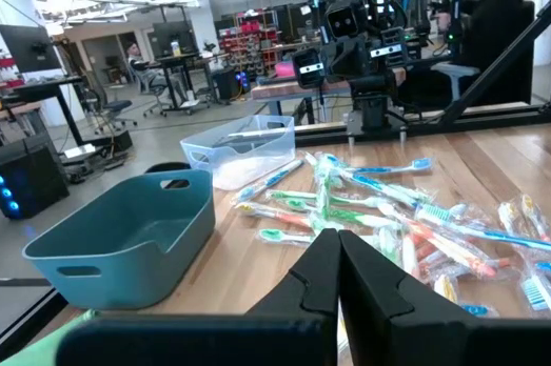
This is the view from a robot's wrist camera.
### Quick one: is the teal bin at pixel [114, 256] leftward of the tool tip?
yes

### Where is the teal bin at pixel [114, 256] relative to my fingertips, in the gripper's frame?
left 18.6cm; down 10.4cm; forward 17.2cm

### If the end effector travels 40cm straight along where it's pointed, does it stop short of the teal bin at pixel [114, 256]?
no

